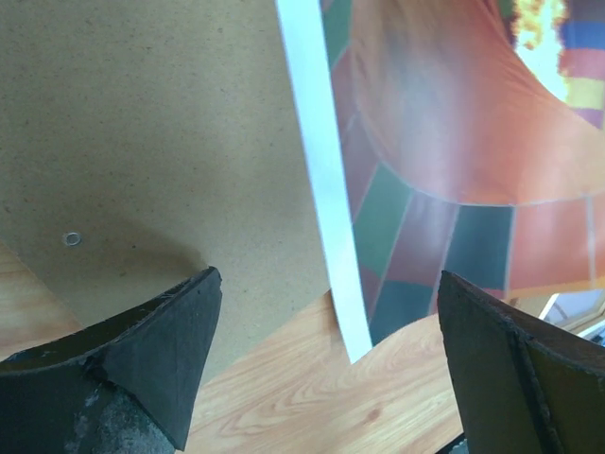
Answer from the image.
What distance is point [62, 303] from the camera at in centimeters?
13.4

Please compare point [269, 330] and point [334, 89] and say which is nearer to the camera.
point [334, 89]

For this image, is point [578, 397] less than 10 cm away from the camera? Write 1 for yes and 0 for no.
1

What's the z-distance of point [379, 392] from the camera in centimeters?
28.5

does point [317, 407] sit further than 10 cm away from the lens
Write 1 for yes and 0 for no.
1

